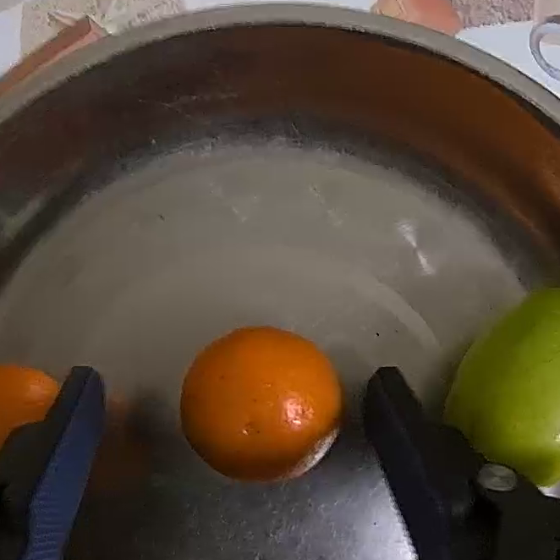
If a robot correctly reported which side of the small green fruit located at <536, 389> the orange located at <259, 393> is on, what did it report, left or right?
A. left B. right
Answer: A. left
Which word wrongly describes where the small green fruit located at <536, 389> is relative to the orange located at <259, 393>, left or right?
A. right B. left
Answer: B. left
